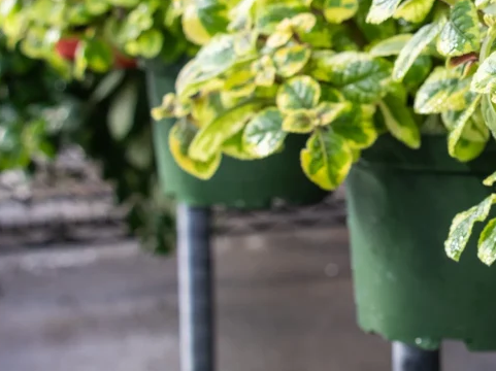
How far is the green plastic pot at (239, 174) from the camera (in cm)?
246.7
